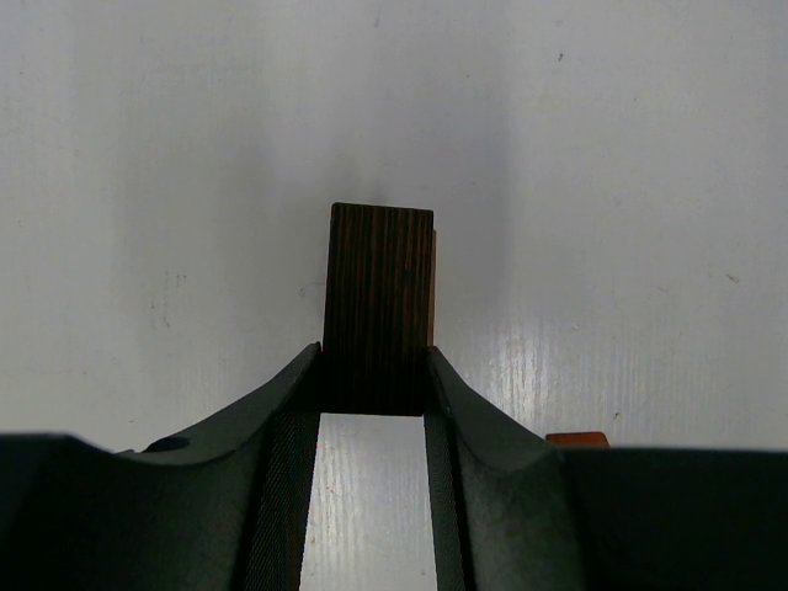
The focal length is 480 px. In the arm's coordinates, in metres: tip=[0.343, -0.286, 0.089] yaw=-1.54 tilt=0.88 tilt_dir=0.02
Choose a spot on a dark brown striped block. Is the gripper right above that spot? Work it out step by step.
Dark brown striped block: at (376, 329)
Spot straight below the gripper: (373, 355)
Offset right in the picture ≈ 0.002 m
Offset up in the picture ≈ 0.009 m
Picture right, in the arm's axes = (cos(yaw), sin(yaw)) = (cos(-1.54), sin(-1.54)) = (0.031, -1.000)
Picture up, in the arm's axes = (-sin(yaw), cos(yaw)) = (1.000, 0.031)
Move = offset right × picture right + offset up × picture up = 0.002 × (0.031, -1.000) + 0.009 × (1.000, 0.031) = (0.009, -0.002) m
Target = tip + move = (0.343, -0.286) + (0.009, -0.002) = (0.352, -0.288) m
Distance to move = √(0.009² + (-0.002)²) = 0.009 m
Lined up (within 0.02 m)? 0.009 < 0.02, so yes
